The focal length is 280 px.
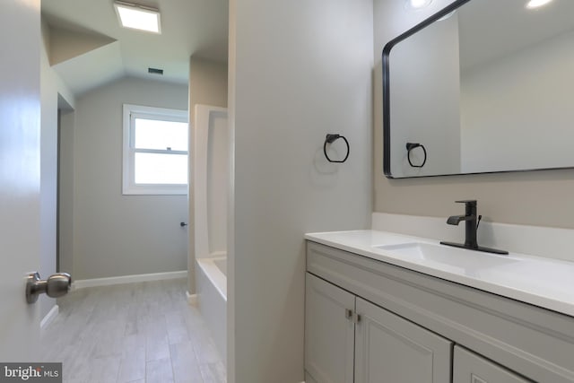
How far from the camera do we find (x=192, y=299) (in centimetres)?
293

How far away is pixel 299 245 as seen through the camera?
5.05 ft

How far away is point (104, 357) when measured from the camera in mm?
1947

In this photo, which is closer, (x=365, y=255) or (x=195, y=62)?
(x=365, y=255)

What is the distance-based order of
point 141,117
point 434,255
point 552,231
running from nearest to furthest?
1. point 552,231
2. point 434,255
3. point 141,117

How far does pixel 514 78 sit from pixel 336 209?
100cm

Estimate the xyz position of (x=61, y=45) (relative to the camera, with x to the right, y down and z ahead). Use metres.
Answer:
(-1.99, -1.29, 2.43)

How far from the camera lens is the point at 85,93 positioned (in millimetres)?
3305

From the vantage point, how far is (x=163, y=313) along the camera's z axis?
2.68 meters

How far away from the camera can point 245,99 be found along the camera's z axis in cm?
142

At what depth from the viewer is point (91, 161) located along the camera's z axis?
133 inches

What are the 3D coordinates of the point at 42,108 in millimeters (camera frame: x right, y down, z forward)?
(-1980, -676, 2236)

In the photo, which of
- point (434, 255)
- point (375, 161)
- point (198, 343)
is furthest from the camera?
point (198, 343)

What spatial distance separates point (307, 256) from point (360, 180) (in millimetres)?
591

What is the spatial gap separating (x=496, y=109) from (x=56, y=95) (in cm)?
340

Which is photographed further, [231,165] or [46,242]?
[46,242]

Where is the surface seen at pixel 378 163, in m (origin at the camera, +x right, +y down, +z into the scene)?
(0.58, -0.18, 1.75)

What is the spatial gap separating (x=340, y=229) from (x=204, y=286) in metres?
1.45

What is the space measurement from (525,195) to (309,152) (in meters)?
0.98

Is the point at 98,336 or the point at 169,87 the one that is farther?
the point at 169,87

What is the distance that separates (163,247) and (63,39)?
248 centimetres

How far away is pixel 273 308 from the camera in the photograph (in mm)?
1477

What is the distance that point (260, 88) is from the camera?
1451 mm
